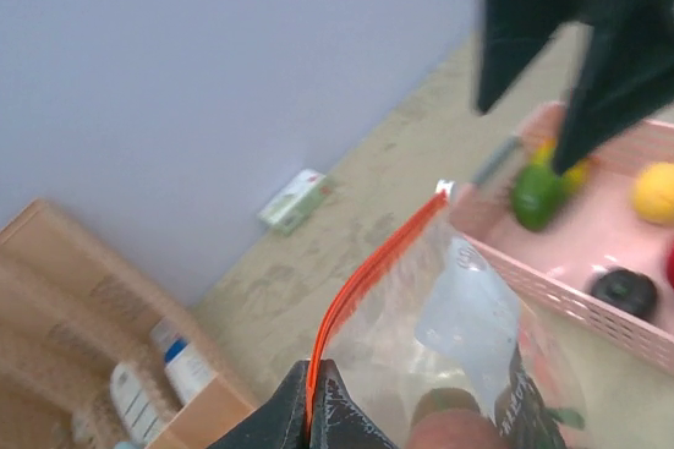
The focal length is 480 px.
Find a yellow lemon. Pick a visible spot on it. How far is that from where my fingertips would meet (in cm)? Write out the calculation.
Where the fingertips would meet: pixel (314, 369), depth ≈ 14.8 cm
Yellow lemon: pixel (670, 190), depth ≈ 45.7 cm
Ahead = object depth - fingertip depth = 45.7 - 14.8 = 30.9 cm
Right of the fingertips ≈ 32.8 cm
Down from the fingertips ≈ -12.1 cm
Straight-line distance = √(ahead² + right² + down²) = √(30.9² + 32.8² + (-12.1)²) = 46.7 cm
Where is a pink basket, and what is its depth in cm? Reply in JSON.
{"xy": [586, 245], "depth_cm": 51.9}
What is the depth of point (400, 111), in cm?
81.1
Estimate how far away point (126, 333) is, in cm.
72.0
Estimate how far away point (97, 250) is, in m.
0.594
